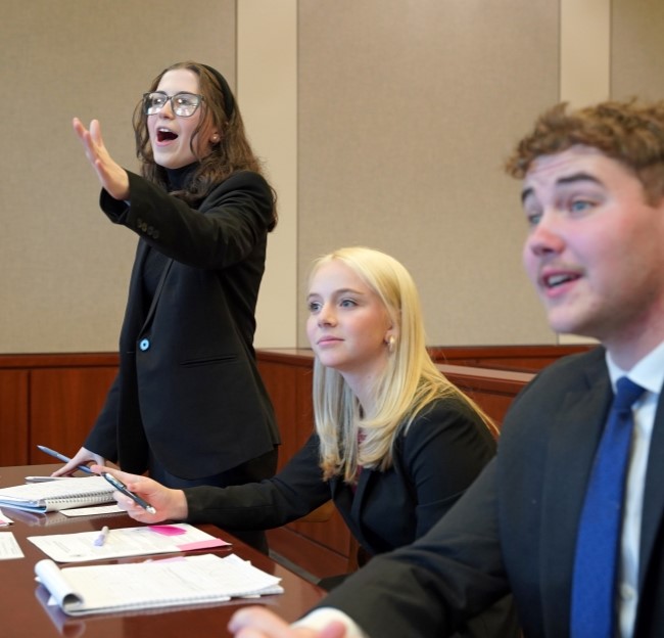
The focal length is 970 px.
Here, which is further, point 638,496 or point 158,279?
point 158,279

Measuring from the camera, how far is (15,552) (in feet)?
5.70

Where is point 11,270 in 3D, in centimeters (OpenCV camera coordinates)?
(-184, -28, 560)

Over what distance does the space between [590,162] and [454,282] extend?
216 inches

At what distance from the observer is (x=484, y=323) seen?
21.9 feet

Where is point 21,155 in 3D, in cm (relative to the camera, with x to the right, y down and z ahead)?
(-178, -94, 560)

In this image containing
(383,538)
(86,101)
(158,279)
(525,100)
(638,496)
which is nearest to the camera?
(638,496)

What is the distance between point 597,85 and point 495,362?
211cm

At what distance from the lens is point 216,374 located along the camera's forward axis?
238 centimetres

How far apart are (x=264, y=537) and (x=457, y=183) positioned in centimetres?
456

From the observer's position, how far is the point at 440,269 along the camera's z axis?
659 centimetres

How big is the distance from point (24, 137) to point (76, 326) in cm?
113

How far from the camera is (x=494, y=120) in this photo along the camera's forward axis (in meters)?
6.63

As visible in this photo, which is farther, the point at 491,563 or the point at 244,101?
the point at 244,101

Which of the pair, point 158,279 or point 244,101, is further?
point 244,101

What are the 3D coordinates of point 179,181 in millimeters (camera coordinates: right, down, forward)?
(-405, -364, 2580)

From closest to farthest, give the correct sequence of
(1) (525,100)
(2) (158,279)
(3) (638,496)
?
1. (3) (638,496)
2. (2) (158,279)
3. (1) (525,100)

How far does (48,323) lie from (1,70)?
57.7 inches

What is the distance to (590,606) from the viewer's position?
112 cm

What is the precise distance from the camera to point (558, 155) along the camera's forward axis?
3.89 ft

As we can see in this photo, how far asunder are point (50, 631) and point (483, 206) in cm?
566

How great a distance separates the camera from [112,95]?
5734 millimetres

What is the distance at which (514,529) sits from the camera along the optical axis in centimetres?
128
